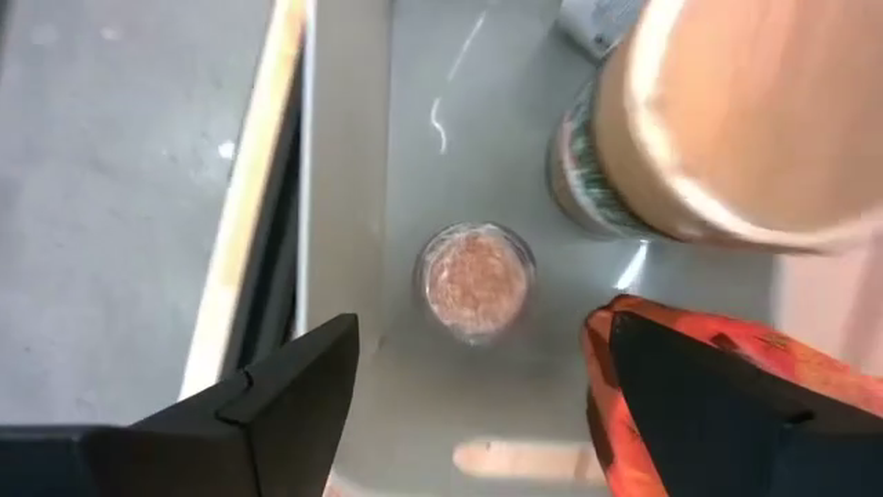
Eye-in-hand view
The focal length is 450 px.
[request] To drag a cursor across this photo from the tan lid to the brownish filling, which way would you move the mouse, right or left?
[reply] left
[request] Turn the photo upside down with a half-turn. Is the brownish filling then to the left or right of the tan lid?
[reply] right
